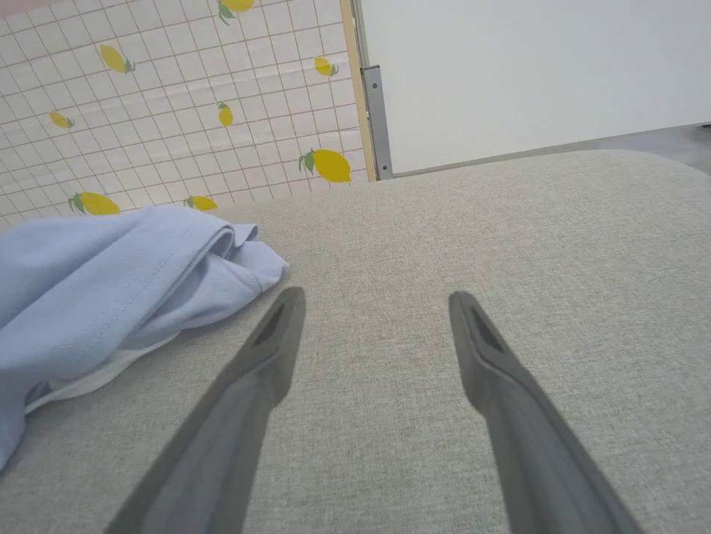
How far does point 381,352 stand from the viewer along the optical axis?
192 millimetres

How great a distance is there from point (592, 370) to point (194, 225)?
0.232 metres

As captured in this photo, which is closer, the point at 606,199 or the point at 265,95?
the point at 606,199

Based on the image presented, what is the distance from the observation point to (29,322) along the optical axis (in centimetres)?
17.9

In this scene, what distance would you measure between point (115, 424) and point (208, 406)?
15.6 centimetres

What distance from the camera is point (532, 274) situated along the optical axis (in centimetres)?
22.5

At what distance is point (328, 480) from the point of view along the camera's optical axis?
14.5 centimetres

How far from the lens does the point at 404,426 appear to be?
0.158 metres

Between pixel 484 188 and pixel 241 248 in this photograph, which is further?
pixel 484 188

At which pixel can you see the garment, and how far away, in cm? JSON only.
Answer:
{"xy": [75, 297], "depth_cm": 19.0}

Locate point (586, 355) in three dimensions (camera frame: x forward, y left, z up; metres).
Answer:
(0.177, -0.115, -0.044)

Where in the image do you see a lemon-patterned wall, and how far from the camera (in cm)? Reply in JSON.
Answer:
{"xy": [111, 111], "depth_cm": 78.9}

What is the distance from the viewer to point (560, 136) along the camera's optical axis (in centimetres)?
104.2

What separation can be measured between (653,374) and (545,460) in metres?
0.151

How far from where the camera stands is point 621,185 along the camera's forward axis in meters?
0.310

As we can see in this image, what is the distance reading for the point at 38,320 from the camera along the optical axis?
18.0 centimetres

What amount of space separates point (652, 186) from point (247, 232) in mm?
341

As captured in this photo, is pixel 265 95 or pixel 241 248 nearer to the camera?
pixel 241 248

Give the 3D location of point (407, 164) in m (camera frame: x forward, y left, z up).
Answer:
(1.074, -0.158, 0.303)
